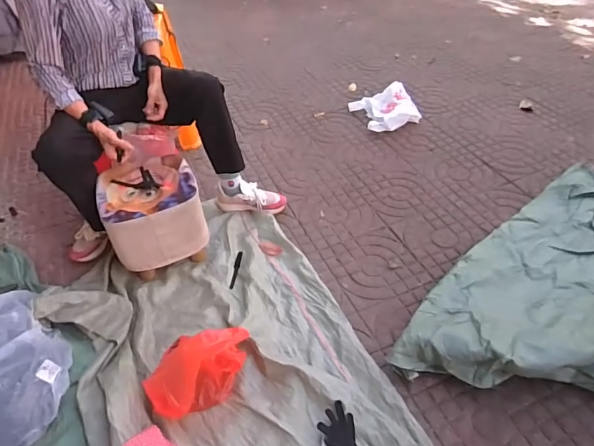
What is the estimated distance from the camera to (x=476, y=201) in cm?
136.6

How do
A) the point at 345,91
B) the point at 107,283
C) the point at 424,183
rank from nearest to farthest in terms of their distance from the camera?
the point at 107,283, the point at 424,183, the point at 345,91

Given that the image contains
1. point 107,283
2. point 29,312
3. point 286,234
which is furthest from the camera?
point 286,234

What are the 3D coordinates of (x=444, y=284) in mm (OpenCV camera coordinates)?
(381, 158, 1122)

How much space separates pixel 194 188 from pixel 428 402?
74.8 cm

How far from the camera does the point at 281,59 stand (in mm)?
2156

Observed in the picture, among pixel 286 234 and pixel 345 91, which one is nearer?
pixel 286 234

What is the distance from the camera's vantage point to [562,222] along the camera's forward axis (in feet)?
4.04

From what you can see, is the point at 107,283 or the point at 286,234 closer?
the point at 107,283

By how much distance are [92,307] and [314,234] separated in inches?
25.26

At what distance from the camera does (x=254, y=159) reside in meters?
1.57

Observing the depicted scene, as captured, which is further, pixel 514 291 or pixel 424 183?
pixel 424 183

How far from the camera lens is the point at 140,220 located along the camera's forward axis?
1.04 m

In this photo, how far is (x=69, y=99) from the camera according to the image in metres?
1.10

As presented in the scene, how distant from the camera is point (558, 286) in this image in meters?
1.10

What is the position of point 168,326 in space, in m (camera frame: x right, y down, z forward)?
(-0.328, 0.264, 1.092)

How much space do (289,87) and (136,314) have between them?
4.123ft

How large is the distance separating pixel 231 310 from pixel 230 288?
0.08m

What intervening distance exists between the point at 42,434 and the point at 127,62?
0.96 metres

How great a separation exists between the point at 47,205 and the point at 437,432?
135.9cm

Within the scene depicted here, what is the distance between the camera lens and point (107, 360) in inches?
39.16

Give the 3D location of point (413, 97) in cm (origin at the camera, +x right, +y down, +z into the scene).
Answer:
(49.0, -52.8, 182.1)

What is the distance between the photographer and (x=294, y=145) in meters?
1.63
